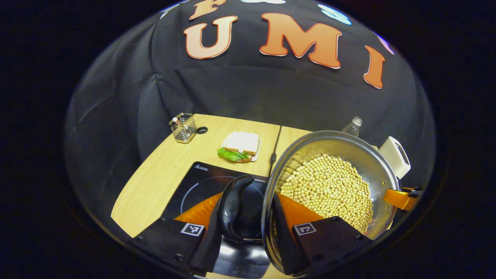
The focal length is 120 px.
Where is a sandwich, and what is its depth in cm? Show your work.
Pixel: (238, 150)
Edges: (223, 144), (258, 149)
Apparent size = √((258 − 223)² + (149 − 144)²) = 35 px
Physical size ≈ 11.8 cm
Depth = focal length × physical size / apparent size = 120 × 11.8 / 35 = 40.5 cm
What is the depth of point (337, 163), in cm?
18.9
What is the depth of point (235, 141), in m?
0.42
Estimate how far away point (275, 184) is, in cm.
12.5
